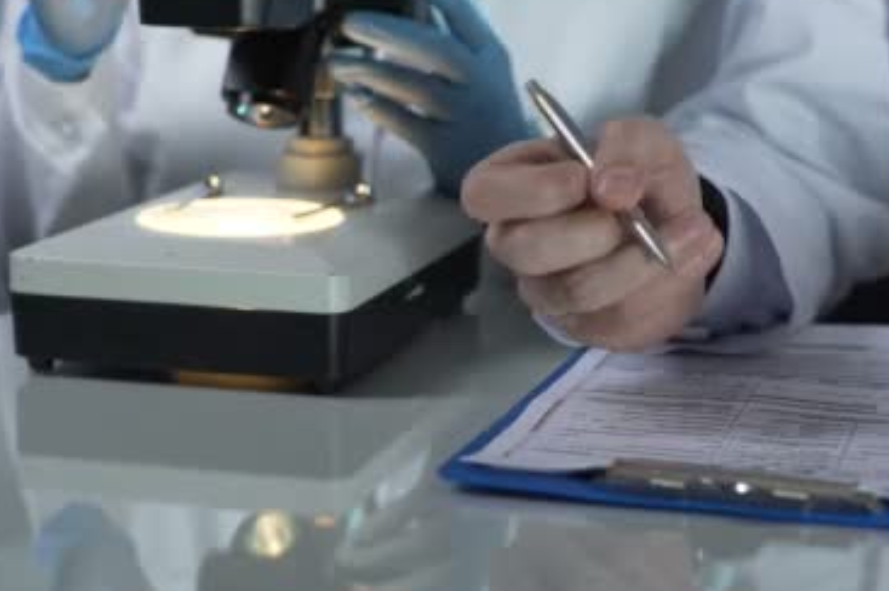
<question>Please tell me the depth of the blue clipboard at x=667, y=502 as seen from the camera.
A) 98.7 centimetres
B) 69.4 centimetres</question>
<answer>A</answer>
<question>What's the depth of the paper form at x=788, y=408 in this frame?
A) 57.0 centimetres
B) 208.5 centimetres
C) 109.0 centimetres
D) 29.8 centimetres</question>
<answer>C</answer>
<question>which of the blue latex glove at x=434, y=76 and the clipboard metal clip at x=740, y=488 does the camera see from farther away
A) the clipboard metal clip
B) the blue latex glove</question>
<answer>B</answer>
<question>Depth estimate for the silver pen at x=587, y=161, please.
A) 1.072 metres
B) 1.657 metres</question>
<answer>A</answer>
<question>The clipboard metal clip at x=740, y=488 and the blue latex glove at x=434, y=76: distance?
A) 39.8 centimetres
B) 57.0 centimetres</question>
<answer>A</answer>
